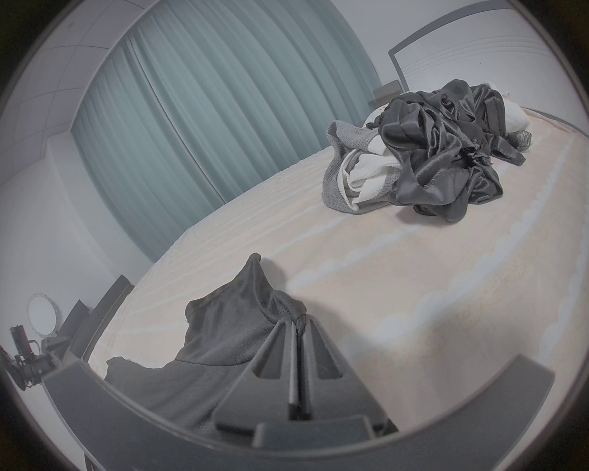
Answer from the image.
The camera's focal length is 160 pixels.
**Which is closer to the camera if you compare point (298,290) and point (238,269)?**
Point (298,290).

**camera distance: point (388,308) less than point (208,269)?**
Yes.

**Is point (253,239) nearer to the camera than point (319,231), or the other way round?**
Point (319,231).

